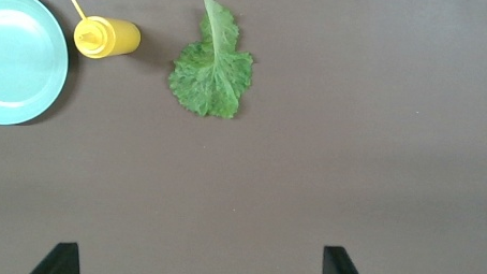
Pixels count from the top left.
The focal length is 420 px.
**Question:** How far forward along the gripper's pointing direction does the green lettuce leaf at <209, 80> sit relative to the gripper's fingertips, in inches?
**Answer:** 17.6 inches

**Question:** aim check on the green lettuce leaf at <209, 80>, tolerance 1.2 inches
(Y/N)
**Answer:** N

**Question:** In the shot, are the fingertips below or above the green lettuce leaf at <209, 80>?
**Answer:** below

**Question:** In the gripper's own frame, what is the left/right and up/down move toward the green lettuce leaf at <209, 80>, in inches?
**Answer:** 0.7 inches to the left, then 1.7 inches up

